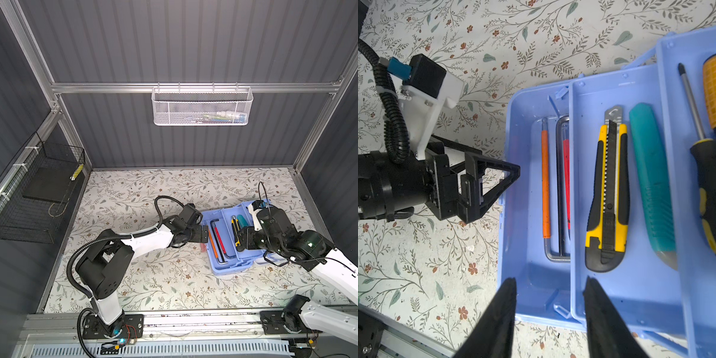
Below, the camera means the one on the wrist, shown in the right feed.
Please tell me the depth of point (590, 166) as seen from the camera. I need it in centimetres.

I'd estimate 22.2 cm.

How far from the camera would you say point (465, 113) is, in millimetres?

Approximately 408 mm.

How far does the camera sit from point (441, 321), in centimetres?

Somewhere near 34.6 cm.

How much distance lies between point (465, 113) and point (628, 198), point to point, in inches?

About 13.6 in, straight-line.

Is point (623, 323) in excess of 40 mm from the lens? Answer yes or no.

yes

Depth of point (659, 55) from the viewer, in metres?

0.164 m or so.

